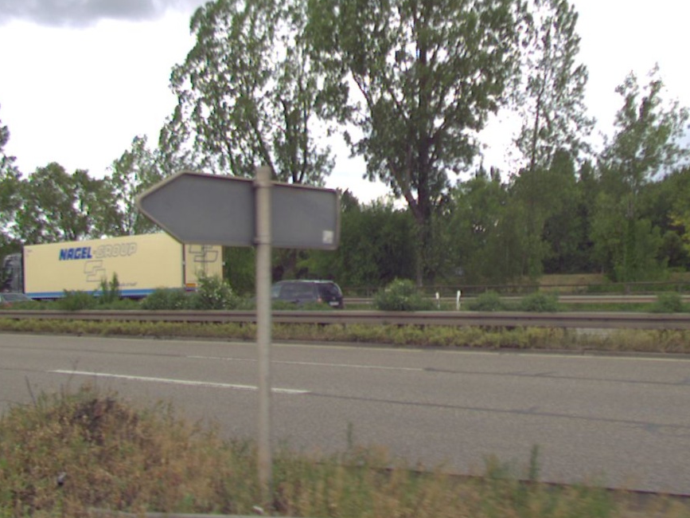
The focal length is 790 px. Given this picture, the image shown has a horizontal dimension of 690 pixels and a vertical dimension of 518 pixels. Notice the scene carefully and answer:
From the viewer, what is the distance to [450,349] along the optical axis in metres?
17.1

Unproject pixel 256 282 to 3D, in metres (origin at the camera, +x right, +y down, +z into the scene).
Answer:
(-0.47, 0.12, 4.25)

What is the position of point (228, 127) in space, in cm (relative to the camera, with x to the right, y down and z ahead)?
(-759, -829, 5214)

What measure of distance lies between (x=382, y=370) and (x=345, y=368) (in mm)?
893

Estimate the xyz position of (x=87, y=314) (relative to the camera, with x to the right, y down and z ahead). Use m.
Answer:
(-8.61, 1.80, 26.86)

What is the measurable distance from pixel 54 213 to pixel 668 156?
4997 cm

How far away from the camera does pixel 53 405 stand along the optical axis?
34.5 feet

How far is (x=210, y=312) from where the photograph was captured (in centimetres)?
2287

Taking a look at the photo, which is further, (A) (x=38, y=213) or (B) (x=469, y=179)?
(A) (x=38, y=213)

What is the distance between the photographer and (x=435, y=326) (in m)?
18.2

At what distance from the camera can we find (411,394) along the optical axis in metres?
10.6

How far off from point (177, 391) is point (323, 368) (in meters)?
3.70

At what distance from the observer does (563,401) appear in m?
9.61

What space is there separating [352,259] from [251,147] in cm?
941

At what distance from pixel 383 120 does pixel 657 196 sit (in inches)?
600

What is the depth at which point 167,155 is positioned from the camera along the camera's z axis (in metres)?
61.2

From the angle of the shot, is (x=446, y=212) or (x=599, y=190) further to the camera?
(x=446, y=212)

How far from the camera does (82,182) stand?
71964 mm

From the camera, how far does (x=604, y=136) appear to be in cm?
4410

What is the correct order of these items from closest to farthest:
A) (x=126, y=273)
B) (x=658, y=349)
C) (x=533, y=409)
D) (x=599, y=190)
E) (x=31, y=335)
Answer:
(x=533, y=409) < (x=658, y=349) < (x=31, y=335) < (x=126, y=273) < (x=599, y=190)

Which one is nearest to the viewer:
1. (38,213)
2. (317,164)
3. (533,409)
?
(533,409)

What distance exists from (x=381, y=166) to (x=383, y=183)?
12.6 ft

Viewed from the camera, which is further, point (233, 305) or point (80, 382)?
point (233, 305)
